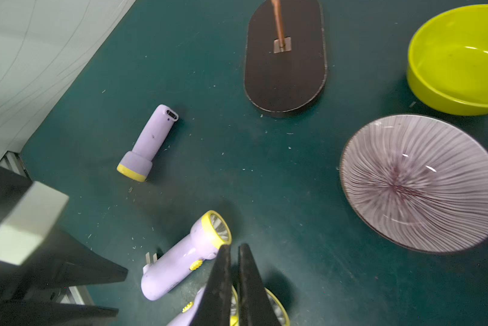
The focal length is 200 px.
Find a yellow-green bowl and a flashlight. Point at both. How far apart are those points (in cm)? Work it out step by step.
Yellow-green bowl: pixel (460, 72), depth ≈ 23.9 cm
Flashlight: pixel (134, 166), depth ≈ 31.3 cm
Offset across the image ≈ 43.3 cm
Depth offset = 31.3 − 23.9 = 7.4 cm
Distance = √(offset across the image² + depth offset²) = √(43.3² + 7.4²) = 43.9 cm
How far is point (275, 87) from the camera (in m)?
0.30
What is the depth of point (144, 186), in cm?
34.2
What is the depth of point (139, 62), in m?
0.46
